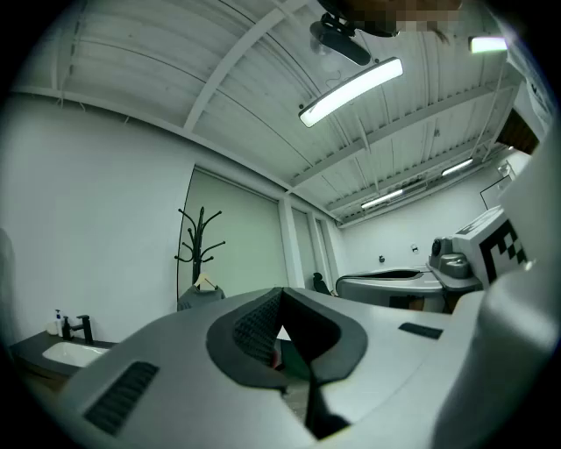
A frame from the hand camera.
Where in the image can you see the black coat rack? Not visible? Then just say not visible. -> (199, 241)
